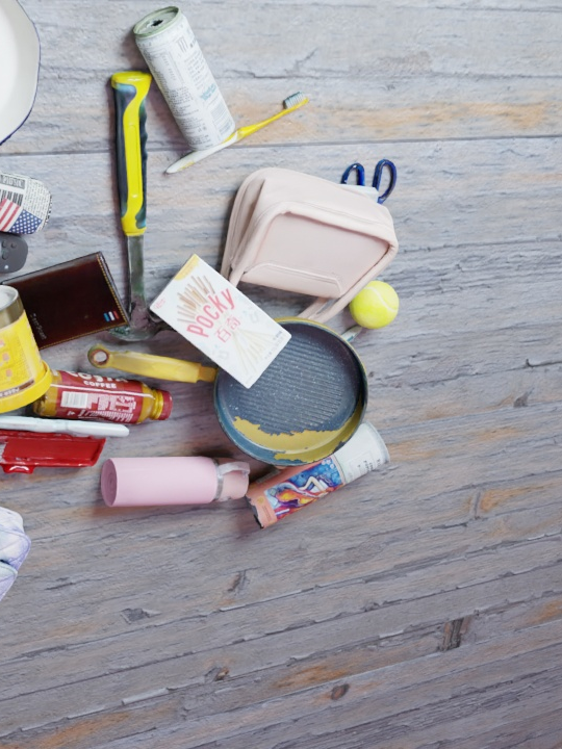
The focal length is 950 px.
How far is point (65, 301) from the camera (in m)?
1.100
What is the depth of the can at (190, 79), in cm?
103.3
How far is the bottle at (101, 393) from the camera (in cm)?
119.9
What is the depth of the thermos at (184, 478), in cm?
130.0
